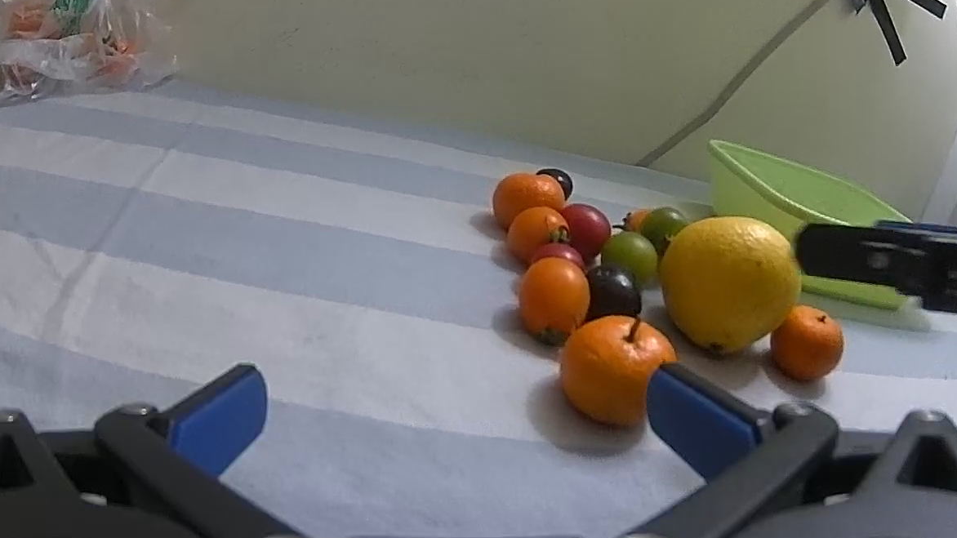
**Question:** A list sorted from nearest to farthest from the camera puts the green tomato at (629,252) before the orange fruit at (612,355). Is that order wrong or correct?
1: correct 2: wrong
**Answer:** 2

**Question:** Suppose the image is mirrored across its horizontal midline. Is the blue-and-white striped cloth at (63,260) then right or left of centre?
1: left 2: right
**Answer:** 1

**Question:** Is it true that the orange fruit at (612,355) is closer to the camera than the green tomato at (629,252)?
1: no 2: yes
**Answer:** 2

